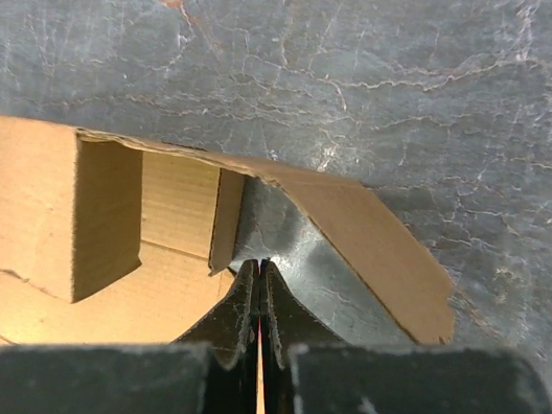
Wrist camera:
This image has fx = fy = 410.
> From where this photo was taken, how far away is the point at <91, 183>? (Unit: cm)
approximately 11.3 cm
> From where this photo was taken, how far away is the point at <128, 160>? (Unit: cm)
approximately 12.8 cm
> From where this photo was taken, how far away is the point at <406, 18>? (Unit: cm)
approximately 15.6 cm
